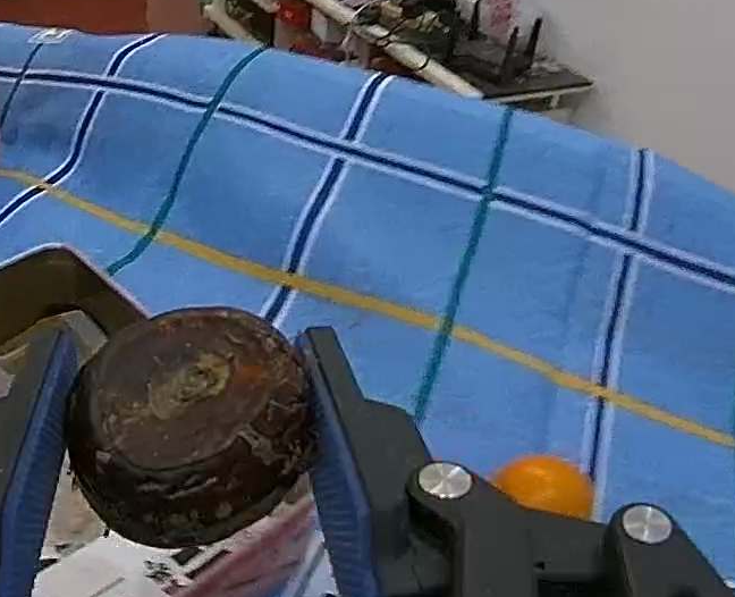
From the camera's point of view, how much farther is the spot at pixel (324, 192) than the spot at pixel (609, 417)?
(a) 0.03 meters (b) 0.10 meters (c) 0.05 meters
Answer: c
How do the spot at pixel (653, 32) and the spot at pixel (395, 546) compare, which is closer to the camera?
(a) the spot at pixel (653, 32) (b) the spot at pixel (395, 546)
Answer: b
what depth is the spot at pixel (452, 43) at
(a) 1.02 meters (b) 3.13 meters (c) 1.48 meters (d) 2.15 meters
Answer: c
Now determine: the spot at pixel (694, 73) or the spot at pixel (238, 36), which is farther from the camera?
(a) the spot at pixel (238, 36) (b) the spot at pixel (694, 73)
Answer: a
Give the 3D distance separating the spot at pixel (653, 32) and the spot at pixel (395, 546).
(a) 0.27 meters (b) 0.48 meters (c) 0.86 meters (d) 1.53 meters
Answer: d
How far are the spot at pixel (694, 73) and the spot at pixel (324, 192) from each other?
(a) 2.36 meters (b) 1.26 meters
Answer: b
